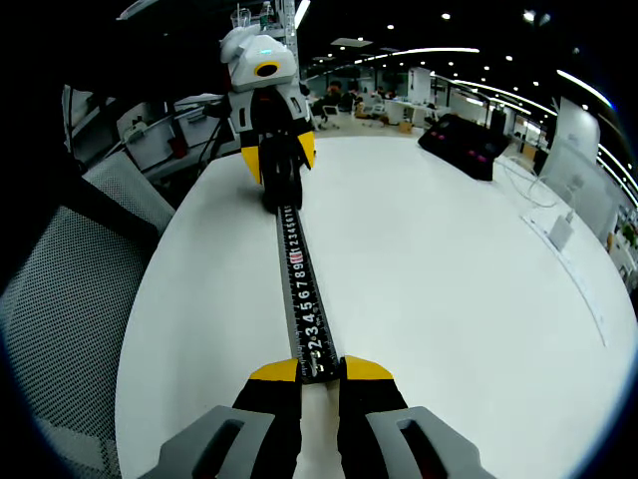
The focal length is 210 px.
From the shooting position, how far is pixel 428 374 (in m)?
0.11

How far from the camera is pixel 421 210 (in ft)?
0.79

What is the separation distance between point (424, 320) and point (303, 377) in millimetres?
95

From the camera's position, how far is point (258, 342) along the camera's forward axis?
13.4cm

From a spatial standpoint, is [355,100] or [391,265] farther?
[355,100]

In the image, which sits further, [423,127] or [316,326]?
[423,127]

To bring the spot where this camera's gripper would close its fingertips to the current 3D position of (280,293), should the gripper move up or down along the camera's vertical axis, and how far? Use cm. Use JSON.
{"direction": "up", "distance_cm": 3.1}

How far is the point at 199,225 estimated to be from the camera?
0.25m

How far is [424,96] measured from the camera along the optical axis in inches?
139.37

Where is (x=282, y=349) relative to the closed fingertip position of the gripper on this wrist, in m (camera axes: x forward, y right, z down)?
(0.005, -0.029, 0.002)

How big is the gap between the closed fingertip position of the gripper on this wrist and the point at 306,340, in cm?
1.5

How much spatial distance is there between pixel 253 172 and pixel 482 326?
0.29 metres

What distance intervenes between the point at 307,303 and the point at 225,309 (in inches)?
2.65

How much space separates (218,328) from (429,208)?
0.883 ft

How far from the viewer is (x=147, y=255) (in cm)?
21.4

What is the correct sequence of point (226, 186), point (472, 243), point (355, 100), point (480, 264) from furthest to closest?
point (355, 100) → point (226, 186) → point (472, 243) → point (480, 264)

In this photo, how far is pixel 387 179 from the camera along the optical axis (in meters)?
0.30

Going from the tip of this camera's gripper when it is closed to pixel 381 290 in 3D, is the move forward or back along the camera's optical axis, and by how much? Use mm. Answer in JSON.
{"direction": "forward", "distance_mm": 36}

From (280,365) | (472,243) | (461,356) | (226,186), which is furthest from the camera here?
(226,186)

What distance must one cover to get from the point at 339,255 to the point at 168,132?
1.29 meters

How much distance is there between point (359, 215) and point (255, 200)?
145 millimetres

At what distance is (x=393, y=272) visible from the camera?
0.17m

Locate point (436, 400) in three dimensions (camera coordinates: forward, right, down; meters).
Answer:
(0.096, 0.073, 0.092)

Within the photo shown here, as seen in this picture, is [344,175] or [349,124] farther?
[349,124]

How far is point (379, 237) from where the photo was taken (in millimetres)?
207

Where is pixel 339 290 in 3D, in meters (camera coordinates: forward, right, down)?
(0.163, 0.015, 0.028)

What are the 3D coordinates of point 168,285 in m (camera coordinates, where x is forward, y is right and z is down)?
(0.172, -0.153, 0.031)
